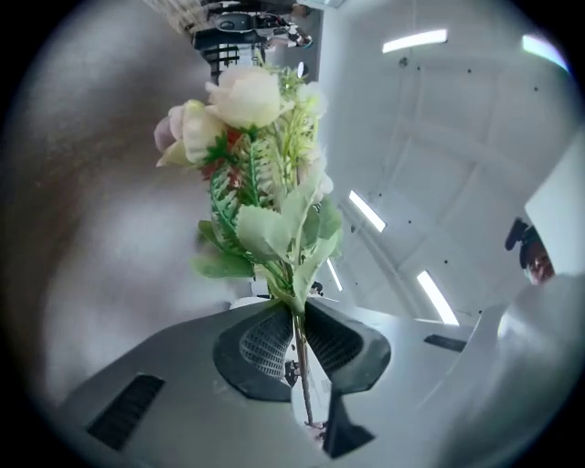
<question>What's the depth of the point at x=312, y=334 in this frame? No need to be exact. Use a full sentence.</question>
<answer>The camera sees the point at x=312, y=334 at a depth of 9 cm.</answer>
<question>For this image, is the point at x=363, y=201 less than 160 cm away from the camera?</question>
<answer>No</answer>
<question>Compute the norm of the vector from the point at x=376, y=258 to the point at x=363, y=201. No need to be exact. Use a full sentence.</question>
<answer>A straight line from the point at x=376, y=258 to the point at x=363, y=201 would be 158 cm long.</answer>
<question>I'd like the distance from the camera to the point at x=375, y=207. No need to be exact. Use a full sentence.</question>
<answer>The point at x=375, y=207 lies at roughly 316 cm from the camera.</answer>
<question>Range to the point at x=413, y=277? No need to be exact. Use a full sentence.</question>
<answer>Relative to the camera, the point at x=413, y=277 sits at a depth of 222 cm.</answer>
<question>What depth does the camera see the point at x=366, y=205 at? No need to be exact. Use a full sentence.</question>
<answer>The point at x=366, y=205 lies at roughly 244 cm from the camera.</answer>
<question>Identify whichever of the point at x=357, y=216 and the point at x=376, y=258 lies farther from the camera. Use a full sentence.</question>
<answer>In terms of distance to the camera, between the point at x=357, y=216 and the point at x=376, y=258 the larger belongs to the point at x=357, y=216.</answer>
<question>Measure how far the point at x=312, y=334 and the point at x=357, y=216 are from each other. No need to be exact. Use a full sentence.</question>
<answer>The 3D distance between the point at x=312, y=334 and the point at x=357, y=216 comes to 400 cm.</answer>
